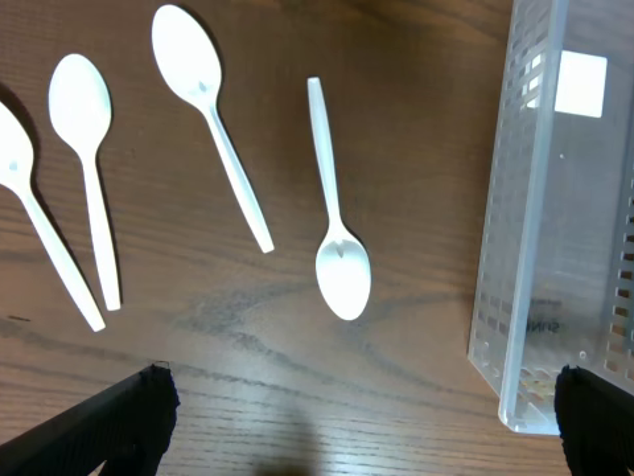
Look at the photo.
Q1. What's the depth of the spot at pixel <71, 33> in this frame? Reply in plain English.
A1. It's 29.3 cm away.

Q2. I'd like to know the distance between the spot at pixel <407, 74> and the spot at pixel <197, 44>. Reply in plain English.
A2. Around 14.2 cm.

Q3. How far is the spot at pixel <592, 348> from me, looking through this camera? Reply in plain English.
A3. Estimated at 30.7 cm.

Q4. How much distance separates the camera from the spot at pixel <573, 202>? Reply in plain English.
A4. Depth: 30.3 cm.

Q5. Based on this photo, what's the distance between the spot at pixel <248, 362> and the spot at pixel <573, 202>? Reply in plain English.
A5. Estimated: 26.5 cm.

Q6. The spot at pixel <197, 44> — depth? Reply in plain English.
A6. 28.9 cm.

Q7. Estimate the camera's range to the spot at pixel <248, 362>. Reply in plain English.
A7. About 30.5 cm from the camera.

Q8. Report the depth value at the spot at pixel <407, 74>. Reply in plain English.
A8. The camera is 29.8 cm from the spot at pixel <407, 74>.

